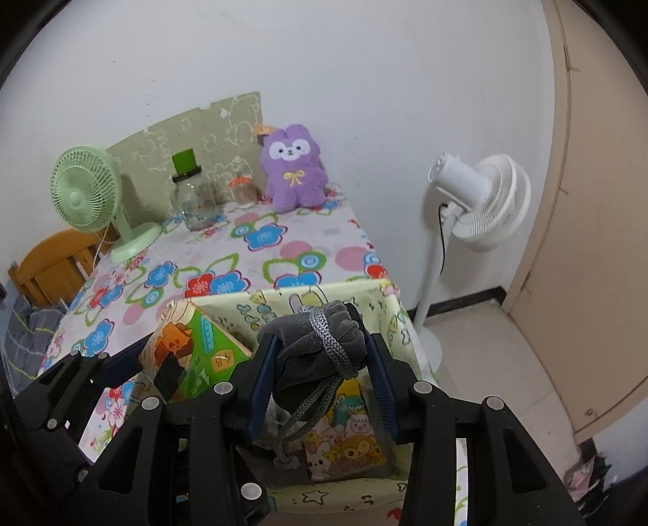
The depth of pixel 216,214 is 0.542 metres.
Pixel 503,147 has a depth from the camera of 0.604 metres.
The z-distance from the camera to pixel 251,318 is 0.202 metres.
Pixel 391,68 sits 0.454 metres from the camera.
